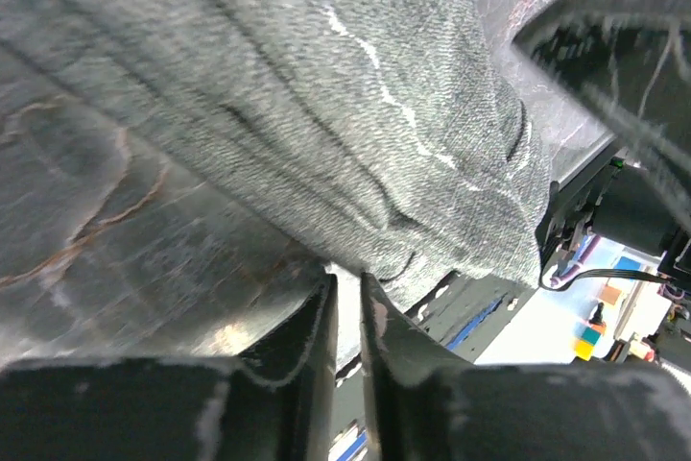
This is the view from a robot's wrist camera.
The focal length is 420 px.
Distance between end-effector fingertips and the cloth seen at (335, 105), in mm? 73
